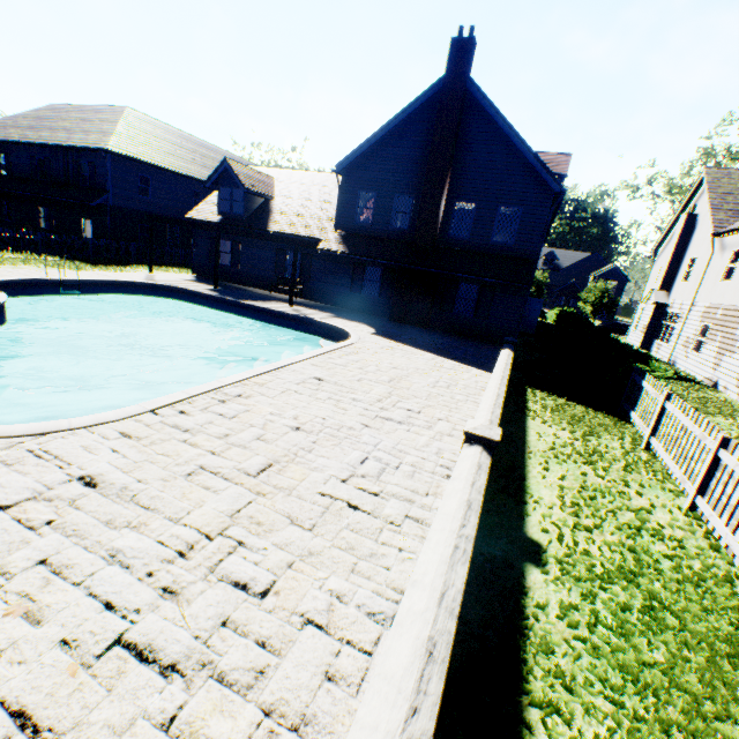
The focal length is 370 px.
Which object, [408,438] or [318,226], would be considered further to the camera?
[318,226]

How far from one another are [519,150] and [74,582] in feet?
63.0

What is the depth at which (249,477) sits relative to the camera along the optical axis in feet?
15.3

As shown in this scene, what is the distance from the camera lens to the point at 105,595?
2.92 meters

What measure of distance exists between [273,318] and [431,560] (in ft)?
49.4

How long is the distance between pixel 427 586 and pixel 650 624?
2.66m

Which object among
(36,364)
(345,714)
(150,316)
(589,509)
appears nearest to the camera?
(345,714)

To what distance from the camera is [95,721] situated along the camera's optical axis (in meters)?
2.18

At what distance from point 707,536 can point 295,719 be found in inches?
229

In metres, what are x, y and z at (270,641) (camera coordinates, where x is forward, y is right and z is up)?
(2.79, -0.74, -2.05)

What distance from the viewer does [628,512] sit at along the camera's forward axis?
17.9ft

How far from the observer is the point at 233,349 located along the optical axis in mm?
17766

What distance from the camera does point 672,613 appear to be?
3.69 m

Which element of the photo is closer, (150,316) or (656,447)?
(656,447)

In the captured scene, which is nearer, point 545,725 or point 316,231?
point 545,725

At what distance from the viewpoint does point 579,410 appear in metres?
9.89

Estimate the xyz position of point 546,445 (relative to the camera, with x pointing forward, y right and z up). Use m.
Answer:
(7.33, 3.52, -1.50)

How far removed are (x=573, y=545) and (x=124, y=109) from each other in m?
40.7

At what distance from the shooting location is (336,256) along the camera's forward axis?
20.1 m

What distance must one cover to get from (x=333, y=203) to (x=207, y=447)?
66.2ft

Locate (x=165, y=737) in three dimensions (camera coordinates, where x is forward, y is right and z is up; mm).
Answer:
(2166, -1195, -2156)

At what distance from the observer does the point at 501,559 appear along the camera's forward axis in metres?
4.09

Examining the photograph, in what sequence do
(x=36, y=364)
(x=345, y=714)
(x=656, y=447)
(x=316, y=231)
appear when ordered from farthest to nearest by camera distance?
(x=316, y=231)
(x=36, y=364)
(x=656, y=447)
(x=345, y=714)
